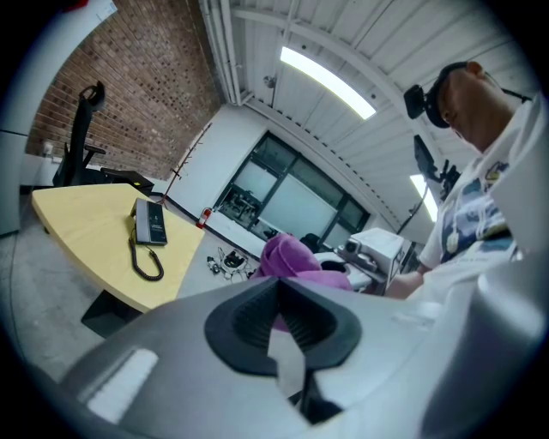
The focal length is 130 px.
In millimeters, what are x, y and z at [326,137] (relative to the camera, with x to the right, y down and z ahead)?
(979, -1494, 2156)

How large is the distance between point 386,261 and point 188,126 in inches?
112.90

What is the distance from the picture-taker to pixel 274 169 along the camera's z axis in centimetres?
275.0

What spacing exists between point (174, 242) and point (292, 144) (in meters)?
2.861

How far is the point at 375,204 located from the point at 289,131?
8.580ft

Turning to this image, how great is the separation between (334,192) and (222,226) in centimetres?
272.3

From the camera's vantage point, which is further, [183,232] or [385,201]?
[385,201]

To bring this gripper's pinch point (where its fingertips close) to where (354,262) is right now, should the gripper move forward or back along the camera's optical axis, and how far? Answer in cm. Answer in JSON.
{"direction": "forward", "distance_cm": 7.1}

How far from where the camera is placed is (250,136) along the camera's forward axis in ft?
7.745

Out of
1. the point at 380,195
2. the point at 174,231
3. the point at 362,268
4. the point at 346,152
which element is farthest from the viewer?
the point at 380,195

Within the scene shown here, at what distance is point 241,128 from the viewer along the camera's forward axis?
2.306 meters

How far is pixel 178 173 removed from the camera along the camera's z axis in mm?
2246

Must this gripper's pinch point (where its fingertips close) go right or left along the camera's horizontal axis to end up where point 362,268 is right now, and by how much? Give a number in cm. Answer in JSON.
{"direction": "right", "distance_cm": 12.4}

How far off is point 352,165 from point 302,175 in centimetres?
110.2

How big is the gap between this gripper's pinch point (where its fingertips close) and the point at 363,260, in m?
0.141

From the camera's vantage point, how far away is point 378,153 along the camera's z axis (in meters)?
1.640

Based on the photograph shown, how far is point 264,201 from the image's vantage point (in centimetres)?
276.3

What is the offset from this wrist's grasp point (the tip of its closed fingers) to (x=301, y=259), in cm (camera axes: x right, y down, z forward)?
(2.2, -0.5, 2.8)

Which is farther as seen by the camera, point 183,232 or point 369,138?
point 369,138

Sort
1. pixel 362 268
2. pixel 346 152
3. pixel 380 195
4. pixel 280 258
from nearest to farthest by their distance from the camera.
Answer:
pixel 280 258 → pixel 362 268 → pixel 346 152 → pixel 380 195

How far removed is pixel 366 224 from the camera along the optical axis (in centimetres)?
301.5

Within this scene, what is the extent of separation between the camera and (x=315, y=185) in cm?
289.9

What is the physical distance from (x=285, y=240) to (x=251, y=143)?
273.3 cm

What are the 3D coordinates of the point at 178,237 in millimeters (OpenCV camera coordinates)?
(-420, 94, 486)

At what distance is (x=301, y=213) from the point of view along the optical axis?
289.5 cm

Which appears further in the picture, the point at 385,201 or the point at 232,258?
the point at 385,201

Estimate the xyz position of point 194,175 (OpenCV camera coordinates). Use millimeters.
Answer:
(-1627, -816, 2303)
